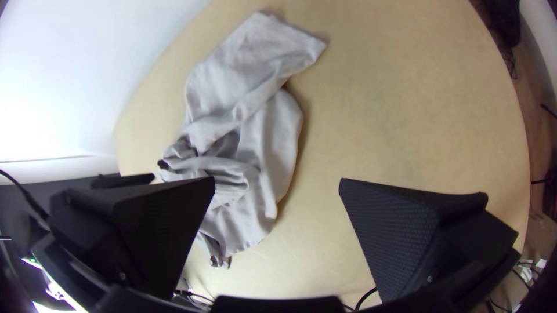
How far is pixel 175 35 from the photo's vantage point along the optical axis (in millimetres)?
460

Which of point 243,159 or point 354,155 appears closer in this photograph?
point 354,155

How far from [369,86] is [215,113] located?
248mm

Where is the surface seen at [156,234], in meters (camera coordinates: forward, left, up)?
(0.054, 0.042, -0.036)

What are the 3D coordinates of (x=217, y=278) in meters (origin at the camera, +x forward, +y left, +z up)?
(0.395, 0.155, -0.378)

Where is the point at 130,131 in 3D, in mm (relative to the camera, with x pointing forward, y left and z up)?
(584, 534, 4)

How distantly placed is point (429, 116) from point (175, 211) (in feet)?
0.894

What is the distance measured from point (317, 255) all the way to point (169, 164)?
0.321 metres

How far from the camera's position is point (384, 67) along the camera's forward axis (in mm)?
225

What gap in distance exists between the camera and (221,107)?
329 mm

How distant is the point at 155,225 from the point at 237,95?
26.9 centimetres

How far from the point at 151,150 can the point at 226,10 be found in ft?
1.424

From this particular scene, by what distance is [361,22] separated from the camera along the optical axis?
23.3 cm

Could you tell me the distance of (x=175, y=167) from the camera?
0.351 m

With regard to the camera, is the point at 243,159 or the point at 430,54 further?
the point at 243,159

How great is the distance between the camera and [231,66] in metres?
0.309

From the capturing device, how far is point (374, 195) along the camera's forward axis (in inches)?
2.83

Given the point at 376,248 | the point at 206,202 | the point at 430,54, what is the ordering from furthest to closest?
the point at 430,54
the point at 206,202
the point at 376,248

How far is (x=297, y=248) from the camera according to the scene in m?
0.291

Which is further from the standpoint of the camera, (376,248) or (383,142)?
(383,142)

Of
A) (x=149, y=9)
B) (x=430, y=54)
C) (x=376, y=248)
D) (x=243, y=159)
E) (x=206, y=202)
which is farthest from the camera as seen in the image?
(x=149, y=9)

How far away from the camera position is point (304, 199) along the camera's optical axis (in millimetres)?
284

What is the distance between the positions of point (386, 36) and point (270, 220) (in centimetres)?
32.2
